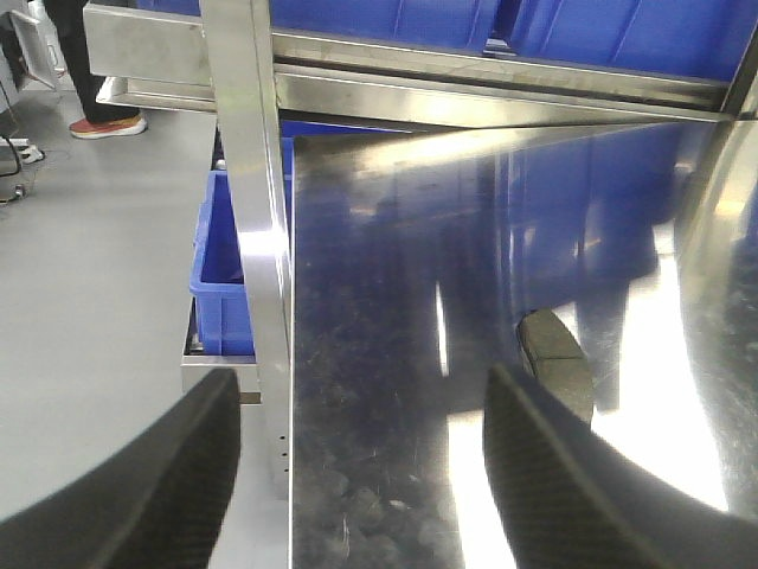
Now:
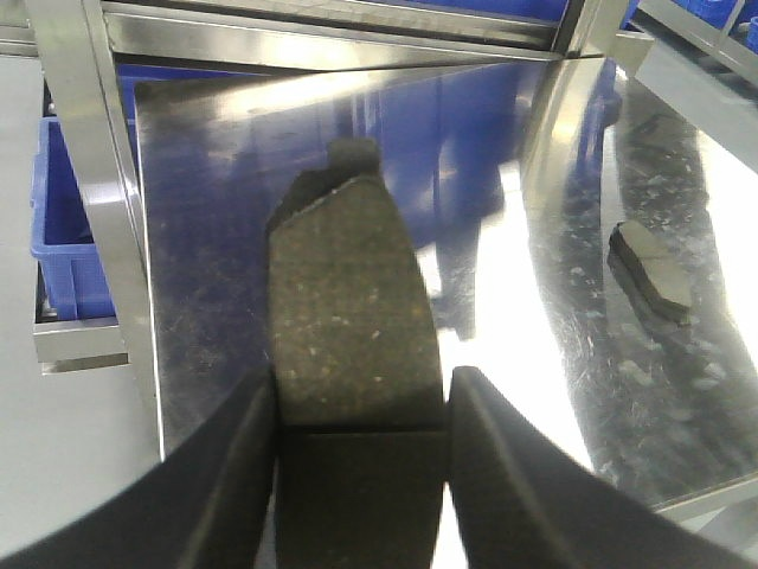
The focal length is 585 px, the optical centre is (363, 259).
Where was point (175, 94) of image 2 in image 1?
[329, 147]
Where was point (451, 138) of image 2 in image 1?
[601, 196]
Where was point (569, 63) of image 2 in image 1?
[742, 124]
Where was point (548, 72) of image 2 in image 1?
[717, 133]
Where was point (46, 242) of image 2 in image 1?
[203, 280]
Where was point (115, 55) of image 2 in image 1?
[280, 111]
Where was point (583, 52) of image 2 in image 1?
[757, 114]
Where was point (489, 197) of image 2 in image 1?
[641, 258]
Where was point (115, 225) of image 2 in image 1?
[263, 270]
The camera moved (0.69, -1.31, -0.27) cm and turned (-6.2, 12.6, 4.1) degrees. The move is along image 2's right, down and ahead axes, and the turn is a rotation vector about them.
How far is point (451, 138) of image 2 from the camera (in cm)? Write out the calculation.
Same point in image 1: (601, 196)
Lens distortion: small
Without the rotation = (601, 196) rotated by (6.2, -12.6, -4.1) degrees = (457, 125)
Disparity in y = 125 − 138 = -13 px
Pixels from centre = 125 − 259 = -134 px
Depth = (focal length × move down − pixels from centre × move ahead) / disparity = (585 × (-1.31) − (-134) × (-0.27)) / (-13) = (-766.35 − 36.18) / (-13) = -802.53 / (-13) = 61.7 cm
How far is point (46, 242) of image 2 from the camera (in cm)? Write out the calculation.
Same point in image 1: (203, 280)
Lens distortion: small
Without the rotation = (203, 280) rotated by (6.2, -12.6, -4.1) degrees = (53, 233)
Disparity in y = 233 − 242 = -9 px, too small to triangulate
Estimated depth ≈ 89.6 cm
